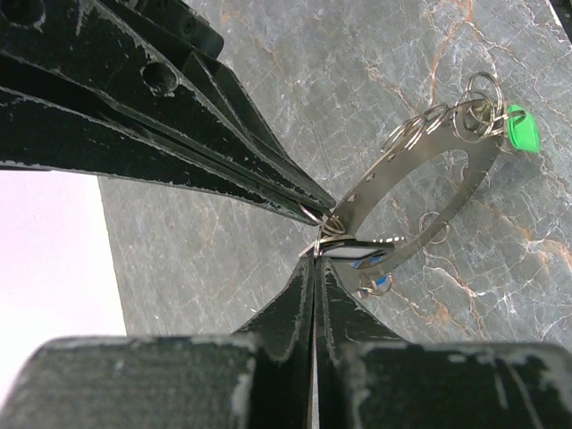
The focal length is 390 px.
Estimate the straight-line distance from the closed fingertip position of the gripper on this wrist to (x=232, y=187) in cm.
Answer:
4.4

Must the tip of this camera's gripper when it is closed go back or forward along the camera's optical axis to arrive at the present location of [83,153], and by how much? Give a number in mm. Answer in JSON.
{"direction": "back", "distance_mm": 38}

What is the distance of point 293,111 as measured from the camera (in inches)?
14.44

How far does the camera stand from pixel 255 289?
418mm

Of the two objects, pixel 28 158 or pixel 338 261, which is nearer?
pixel 28 158

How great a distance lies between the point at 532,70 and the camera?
220mm

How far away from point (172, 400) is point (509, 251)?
25.2cm

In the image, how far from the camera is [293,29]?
363mm

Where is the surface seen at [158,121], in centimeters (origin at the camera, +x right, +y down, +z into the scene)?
(-3.6, -2.7, 11.4)

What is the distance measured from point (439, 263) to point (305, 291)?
0.19m

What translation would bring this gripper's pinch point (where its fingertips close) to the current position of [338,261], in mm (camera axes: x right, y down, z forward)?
(11, 1, 15)

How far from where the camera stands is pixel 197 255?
498mm

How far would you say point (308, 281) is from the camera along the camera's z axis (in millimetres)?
113

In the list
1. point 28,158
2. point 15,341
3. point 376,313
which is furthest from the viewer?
point 15,341

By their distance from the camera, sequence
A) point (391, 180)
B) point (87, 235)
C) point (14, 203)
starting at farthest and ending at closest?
point (87, 235)
point (14, 203)
point (391, 180)

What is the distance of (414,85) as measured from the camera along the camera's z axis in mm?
276

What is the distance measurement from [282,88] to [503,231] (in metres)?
0.24

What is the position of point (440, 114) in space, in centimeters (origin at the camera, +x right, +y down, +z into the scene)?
(6.1, -3.9, 14.7)

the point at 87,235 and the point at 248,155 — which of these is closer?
the point at 248,155

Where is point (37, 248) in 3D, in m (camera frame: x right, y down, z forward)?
(-0.400, 0.056, 0.659)

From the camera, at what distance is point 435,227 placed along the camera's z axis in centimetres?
26.4

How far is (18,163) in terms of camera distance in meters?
0.10

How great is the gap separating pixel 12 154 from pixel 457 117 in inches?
5.75

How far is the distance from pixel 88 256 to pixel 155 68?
0.68 m

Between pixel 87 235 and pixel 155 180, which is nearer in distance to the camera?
pixel 155 180

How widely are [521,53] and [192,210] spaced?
15.53 inches

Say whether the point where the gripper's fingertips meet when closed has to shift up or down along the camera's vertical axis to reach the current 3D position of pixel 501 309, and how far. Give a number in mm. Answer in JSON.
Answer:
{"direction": "down", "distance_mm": 42}
